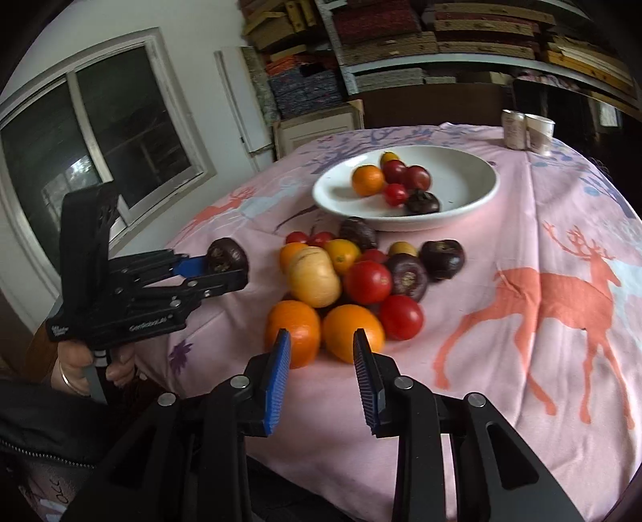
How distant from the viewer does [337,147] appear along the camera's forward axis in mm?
642

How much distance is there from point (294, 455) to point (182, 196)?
4.656 ft

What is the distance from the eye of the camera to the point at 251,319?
0.21 metres

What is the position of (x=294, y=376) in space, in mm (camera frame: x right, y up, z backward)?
(-19, -69, -156)

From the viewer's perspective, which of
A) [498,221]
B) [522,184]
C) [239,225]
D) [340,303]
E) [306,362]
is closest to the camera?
[306,362]

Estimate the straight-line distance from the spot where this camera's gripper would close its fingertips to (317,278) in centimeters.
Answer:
4.5

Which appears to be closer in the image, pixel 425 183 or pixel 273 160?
pixel 425 183

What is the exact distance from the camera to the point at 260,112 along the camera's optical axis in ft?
4.70

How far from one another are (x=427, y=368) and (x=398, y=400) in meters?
0.08

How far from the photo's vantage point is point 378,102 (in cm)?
112.9

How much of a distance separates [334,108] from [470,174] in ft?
4.17

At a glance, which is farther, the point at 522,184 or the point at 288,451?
the point at 522,184

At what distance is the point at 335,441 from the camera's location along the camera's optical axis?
110 millimetres

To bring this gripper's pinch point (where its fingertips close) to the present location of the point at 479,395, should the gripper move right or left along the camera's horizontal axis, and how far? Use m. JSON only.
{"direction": "right", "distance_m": 0.052}

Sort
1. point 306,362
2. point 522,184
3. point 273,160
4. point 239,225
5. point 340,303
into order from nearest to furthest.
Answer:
point 306,362 < point 340,303 < point 522,184 < point 239,225 < point 273,160

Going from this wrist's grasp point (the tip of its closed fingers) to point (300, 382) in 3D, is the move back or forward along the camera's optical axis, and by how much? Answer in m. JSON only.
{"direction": "forward", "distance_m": 0.021}

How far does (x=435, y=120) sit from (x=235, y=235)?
4.041 ft

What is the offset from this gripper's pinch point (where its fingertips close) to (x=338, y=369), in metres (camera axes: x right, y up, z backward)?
(0.009, -0.026, -0.024)

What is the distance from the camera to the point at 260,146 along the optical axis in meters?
1.53

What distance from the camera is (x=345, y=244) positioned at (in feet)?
0.70

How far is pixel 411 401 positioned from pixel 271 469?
0.337 ft

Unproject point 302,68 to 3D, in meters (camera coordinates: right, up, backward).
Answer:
(-0.141, 1.420, -1.262)

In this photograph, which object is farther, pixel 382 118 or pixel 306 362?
pixel 382 118

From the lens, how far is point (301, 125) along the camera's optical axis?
4.582 ft

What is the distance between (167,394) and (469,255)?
242 mm

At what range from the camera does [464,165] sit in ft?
1.00

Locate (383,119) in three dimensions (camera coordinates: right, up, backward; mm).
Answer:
(341, 871, -1173)
